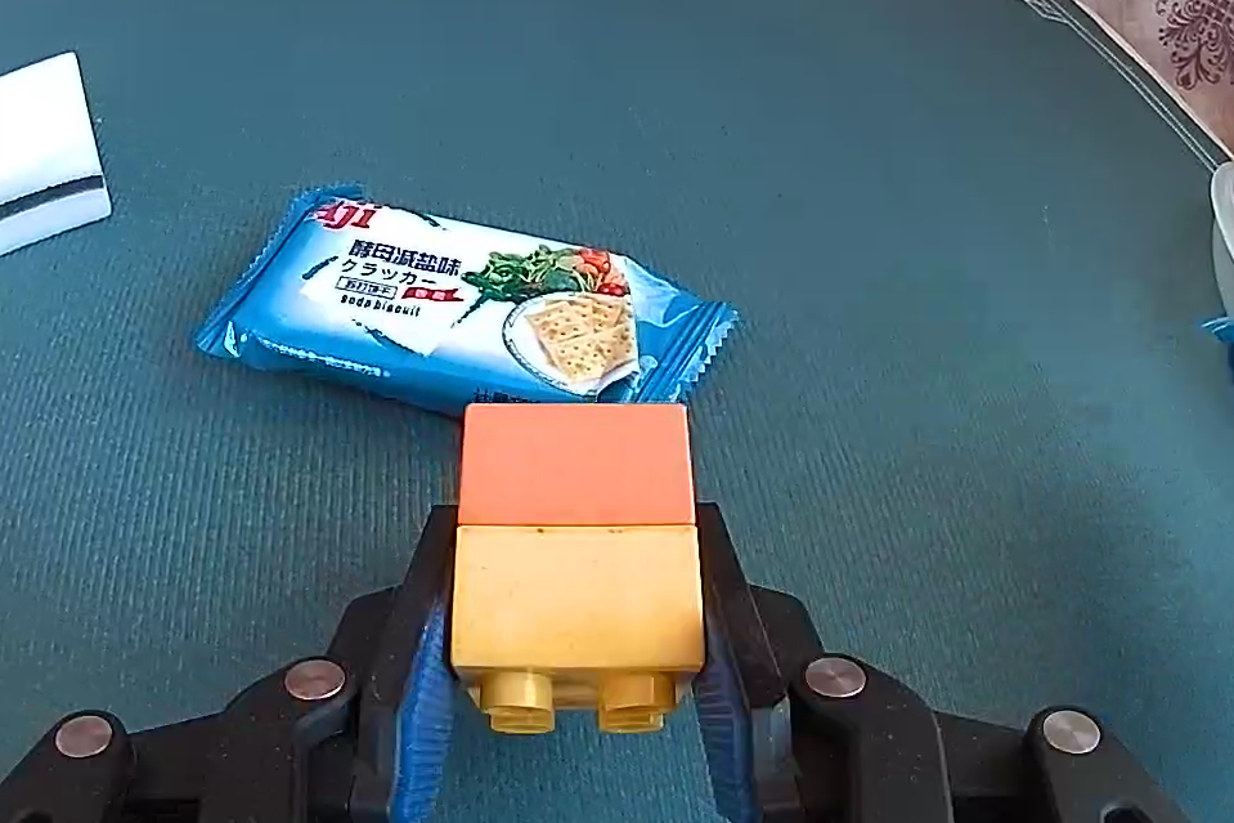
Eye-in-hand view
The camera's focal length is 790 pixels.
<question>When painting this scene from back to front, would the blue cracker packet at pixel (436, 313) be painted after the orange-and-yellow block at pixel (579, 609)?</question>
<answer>no</answer>
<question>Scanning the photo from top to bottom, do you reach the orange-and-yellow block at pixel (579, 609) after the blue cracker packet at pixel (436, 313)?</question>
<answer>yes</answer>
